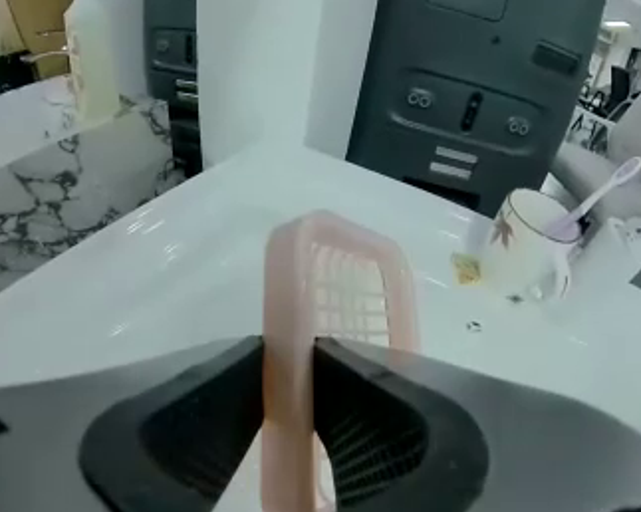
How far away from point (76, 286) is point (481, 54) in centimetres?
71.9

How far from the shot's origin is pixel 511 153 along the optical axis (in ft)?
1.960

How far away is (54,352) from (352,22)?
0.520 meters

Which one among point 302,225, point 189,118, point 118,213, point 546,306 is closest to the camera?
point 302,225

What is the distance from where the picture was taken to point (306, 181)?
0.378 meters

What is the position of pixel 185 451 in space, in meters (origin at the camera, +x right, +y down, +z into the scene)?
(-0.034, 0.053, 0.071)

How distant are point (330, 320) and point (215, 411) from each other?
0.205ft

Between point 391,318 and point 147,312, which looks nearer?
point 391,318

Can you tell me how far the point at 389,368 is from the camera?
0.091 metres

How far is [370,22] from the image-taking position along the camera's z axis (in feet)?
1.379

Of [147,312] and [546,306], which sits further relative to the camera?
[546,306]

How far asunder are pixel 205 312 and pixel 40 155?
1.164ft

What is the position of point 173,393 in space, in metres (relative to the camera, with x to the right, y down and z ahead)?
(-0.036, 0.036, 0.069)

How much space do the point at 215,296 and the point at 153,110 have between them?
1.348 ft

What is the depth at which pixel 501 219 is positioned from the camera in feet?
0.877

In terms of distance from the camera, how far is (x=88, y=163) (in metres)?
0.388

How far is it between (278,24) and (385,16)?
30.0cm

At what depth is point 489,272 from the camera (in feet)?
0.986

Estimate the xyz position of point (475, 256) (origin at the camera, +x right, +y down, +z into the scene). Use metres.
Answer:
(0.175, 0.005, 0.327)

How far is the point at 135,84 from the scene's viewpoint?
0.914 m

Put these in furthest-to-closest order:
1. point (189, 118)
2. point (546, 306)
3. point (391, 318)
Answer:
point (189, 118), point (546, 306), point (391, 318)

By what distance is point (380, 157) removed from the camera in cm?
66.8

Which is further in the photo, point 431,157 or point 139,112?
point 431,157
